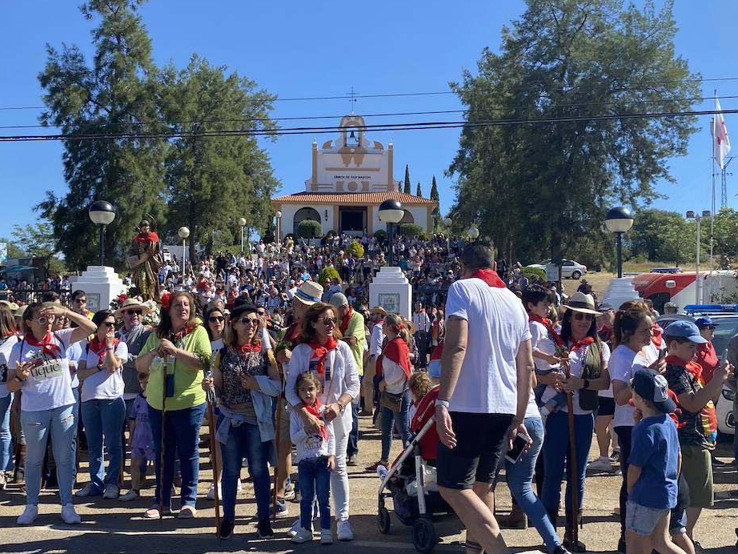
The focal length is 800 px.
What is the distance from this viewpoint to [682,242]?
209 feet

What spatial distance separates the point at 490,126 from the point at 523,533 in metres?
31.6

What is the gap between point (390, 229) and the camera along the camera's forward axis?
18.3 meters

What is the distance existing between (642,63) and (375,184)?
127 feet

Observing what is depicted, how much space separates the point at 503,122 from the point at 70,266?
26607 millimetres

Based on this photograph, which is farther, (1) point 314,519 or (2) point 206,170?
(2) point 206,170

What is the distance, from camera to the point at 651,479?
4.52m

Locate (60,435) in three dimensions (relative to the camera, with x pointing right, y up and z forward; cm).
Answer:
(-255, -130, 661)

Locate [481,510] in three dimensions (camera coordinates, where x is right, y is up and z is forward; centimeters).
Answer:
(62, -129, 445)

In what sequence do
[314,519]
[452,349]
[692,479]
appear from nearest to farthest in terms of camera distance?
[452,349] → [692,479] → [314,519]

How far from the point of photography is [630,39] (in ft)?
100

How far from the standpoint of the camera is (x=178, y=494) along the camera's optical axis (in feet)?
26.3

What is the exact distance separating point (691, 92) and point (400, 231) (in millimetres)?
32920

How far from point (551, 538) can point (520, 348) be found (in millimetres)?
1223

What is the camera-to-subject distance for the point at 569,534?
18.9 feet

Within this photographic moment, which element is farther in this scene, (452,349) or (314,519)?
(314,519)

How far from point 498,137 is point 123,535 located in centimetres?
3055

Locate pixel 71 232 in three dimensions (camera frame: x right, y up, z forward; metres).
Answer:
(-13.67, 2.04, 36.81)

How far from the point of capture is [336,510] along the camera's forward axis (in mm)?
6113

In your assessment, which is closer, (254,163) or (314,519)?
(314,519)

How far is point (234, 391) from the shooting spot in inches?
243

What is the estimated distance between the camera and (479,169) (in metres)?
40.1

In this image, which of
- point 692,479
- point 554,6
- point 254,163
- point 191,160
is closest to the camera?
point 692,479
